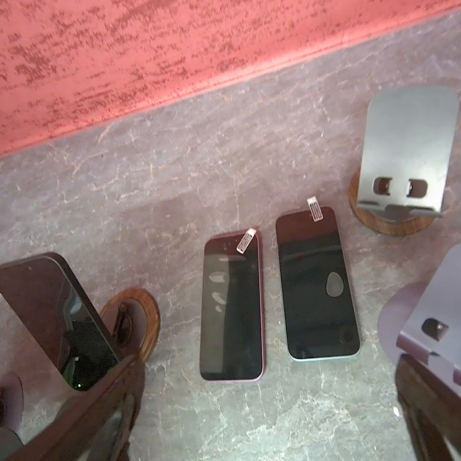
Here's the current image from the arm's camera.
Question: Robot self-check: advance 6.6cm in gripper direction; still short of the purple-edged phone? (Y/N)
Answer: Y

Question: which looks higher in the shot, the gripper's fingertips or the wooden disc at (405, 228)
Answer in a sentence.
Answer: The wooden disc at (405, 228) is higher in the shot.

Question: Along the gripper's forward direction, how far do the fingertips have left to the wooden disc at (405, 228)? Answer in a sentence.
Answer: The axial distance from the jaws to the wooden disc at (405, 228) is 17.4cm.

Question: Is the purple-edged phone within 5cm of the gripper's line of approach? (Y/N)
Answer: N

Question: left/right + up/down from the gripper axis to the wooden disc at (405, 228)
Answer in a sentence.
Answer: The alignment correction needed for the wooden disc at (405, 228) in gripper coordinates is 14.9cm to the right and 3.6cm down.

